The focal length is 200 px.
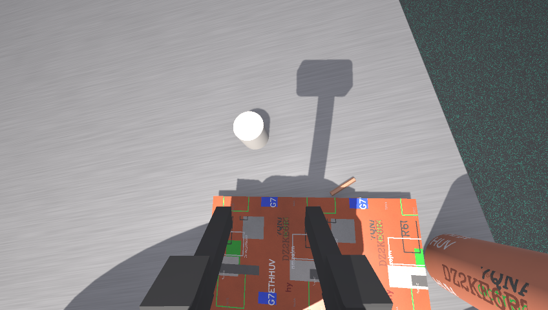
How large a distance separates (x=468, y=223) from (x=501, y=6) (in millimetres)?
1602

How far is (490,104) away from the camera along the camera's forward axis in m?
0.982

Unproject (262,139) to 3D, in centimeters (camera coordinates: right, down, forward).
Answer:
(-1.4, -1.8, 23.3)

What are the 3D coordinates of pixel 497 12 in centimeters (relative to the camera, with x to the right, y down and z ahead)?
(119.2, -76.1, 108.4)

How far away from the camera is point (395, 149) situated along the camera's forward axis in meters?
0.233

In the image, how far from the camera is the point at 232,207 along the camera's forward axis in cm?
22.7

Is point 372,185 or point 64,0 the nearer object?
point 372,185

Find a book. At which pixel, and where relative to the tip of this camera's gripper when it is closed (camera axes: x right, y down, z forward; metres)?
(285, 261), offset (0.017, 0.054, 0.023)

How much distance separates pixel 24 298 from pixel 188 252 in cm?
22.0

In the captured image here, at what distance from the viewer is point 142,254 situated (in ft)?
0.804

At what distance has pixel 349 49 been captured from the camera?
0.270 metres

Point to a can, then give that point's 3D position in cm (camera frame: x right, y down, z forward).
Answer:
(488,272), at (14.2, 7.8, 13.4)

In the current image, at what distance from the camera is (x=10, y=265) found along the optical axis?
0.871ft

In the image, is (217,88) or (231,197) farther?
(217,88)

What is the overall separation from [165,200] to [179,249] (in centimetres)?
6.2

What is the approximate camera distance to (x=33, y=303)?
9.82 inches

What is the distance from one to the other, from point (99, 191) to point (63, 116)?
14.4 centimetres

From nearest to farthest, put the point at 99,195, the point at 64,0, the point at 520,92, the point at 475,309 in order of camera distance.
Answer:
the point at 475,309
the point at 99,195
the point at 64,0
the point at 520,92

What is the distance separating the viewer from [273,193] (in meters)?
0.241

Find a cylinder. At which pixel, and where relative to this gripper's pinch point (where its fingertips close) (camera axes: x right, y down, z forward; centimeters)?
[251, 130], offset (-2.0, -8.2, 3.8)
